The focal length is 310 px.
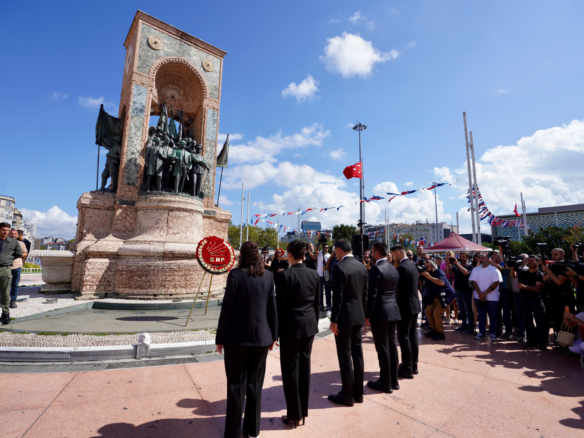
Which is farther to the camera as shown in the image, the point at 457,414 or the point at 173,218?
the point at 173,218

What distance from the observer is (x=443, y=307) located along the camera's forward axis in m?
6.18

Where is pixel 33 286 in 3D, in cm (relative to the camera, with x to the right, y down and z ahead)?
(-967, 253, 1129)

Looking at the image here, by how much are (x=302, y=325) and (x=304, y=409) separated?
2.69ft

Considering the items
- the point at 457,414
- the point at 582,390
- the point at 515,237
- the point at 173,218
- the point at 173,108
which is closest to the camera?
the point at 457,414

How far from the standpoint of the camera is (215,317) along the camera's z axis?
23.0 ft

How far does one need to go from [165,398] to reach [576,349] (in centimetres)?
613

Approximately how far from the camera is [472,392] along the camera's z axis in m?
3.71

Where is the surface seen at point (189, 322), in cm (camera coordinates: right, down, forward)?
(-217, 220, 644)

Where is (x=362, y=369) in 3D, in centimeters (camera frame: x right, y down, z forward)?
(79, 169, 343)

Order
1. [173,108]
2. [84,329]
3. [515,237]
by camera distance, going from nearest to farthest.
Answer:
[84,329], [173,108], [515,237]

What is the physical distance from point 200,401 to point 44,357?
102 inches

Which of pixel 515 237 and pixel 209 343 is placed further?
pixel 515 237

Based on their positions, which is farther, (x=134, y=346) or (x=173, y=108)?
(x=173, y=108)

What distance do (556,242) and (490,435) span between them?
35048 mm

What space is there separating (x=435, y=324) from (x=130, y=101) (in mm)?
11292

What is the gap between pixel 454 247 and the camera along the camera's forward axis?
1214 centimetres

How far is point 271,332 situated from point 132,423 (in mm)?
1532

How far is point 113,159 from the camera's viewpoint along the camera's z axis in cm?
1041

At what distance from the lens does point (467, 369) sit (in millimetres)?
4469

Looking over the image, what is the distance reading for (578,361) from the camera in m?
4.88

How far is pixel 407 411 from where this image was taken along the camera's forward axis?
3.22 metres

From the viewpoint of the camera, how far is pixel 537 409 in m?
3.29
